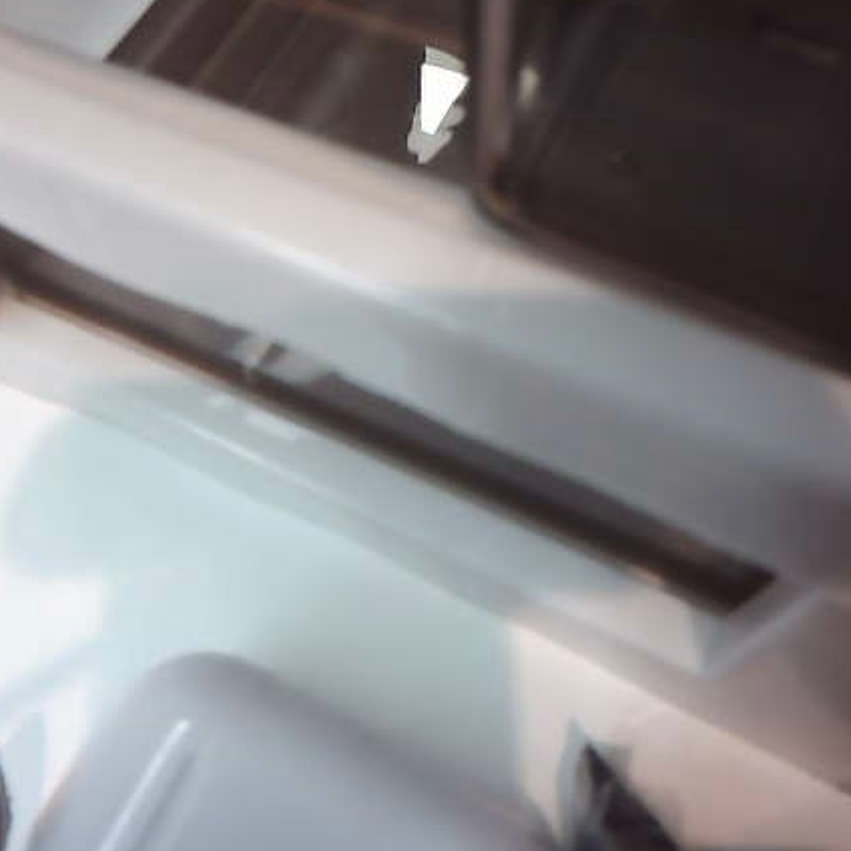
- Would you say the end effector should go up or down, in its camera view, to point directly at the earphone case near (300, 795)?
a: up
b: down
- b
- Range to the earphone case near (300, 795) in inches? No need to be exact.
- 4 in
